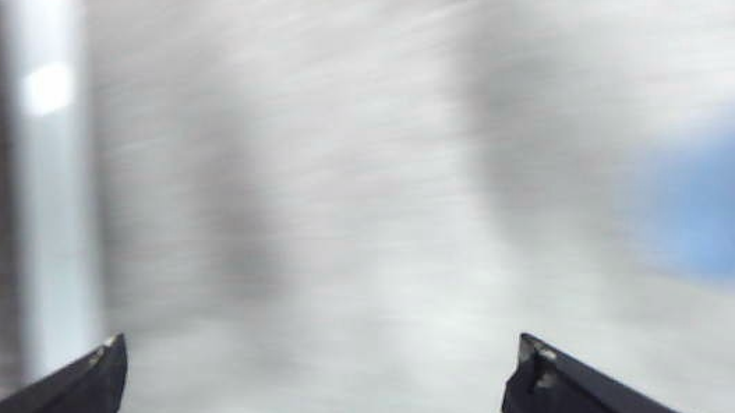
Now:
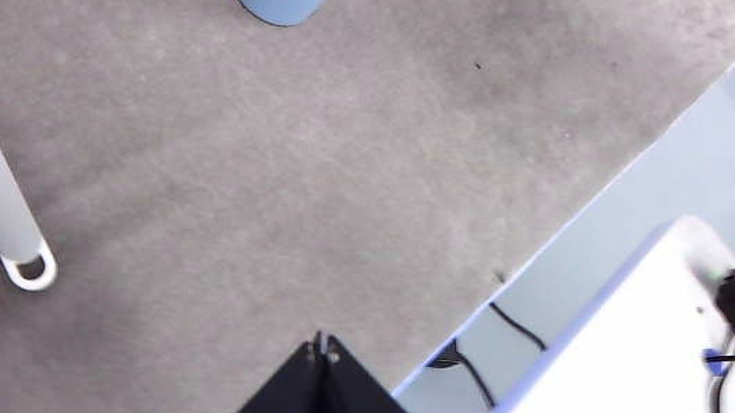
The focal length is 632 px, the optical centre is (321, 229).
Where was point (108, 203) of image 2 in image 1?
[200, 363]
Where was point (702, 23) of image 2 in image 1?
out of view
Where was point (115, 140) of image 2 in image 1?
[232, 277]
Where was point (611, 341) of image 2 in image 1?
out of view
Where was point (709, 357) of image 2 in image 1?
out of view
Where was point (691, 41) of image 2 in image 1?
out of view
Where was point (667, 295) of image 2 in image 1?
out of view
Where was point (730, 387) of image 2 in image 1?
out of view
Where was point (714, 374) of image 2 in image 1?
out of view
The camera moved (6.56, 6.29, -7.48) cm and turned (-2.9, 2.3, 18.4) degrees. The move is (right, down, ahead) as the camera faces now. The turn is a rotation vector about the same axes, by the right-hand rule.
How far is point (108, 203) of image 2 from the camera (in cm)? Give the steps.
Same point in image 1: (200, 363)
Lens distortion: small
With the camera's turn undone = (200, 363) rotated by (2.9, -2.3, -18.4) degrees = (219, 366)
Parallax in y = 366 − 203 = 163 px
Pixels from centre = 366 − 229 = 137 px
Depth = (focal length × move down − pixels from centre × move ahead) / parallax = (632 × 6.29 − 137 × (-7.48)) / 163 = (3975.28 − (-1024.76)) / 163 = 5000.04 / 163 = 30.7 cm
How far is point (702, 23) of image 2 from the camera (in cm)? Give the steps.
Same point in image 1: out of view, so can't triangulate
Estimated depth ≈ 62.2 cm
